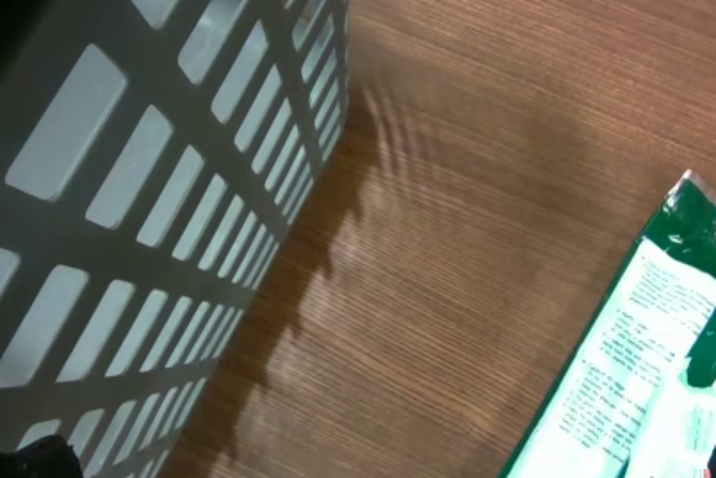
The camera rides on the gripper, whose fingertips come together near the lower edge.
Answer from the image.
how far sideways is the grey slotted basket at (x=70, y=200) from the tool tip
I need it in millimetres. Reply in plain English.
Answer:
68 mm left, more or less.
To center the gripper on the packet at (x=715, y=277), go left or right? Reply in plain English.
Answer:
Right.
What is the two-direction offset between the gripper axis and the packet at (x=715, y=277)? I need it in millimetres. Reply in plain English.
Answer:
Move 170 mm right and 75 mm down.
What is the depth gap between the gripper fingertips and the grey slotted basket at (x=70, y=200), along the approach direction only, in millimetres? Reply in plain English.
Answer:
39 mm forward.
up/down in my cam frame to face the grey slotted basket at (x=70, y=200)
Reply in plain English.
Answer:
Move the hand up.
